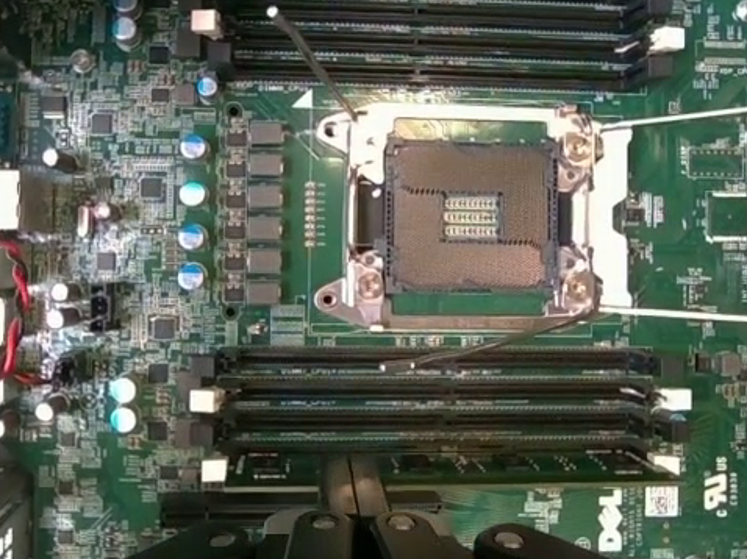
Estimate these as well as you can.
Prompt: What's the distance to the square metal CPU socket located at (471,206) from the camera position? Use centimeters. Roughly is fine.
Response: 21

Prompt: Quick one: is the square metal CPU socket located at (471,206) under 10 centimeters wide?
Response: Yes.

